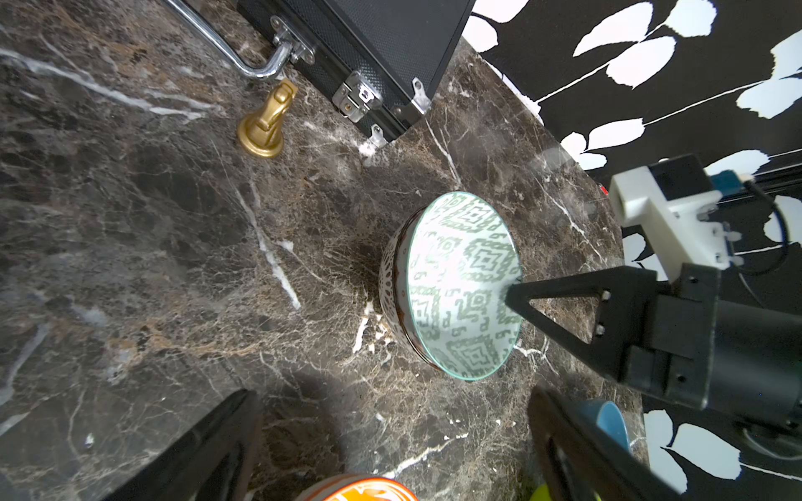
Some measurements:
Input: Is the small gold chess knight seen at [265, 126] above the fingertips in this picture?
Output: yes
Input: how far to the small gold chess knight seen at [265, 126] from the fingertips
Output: 15.0 cm
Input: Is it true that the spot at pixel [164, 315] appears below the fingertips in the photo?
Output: no
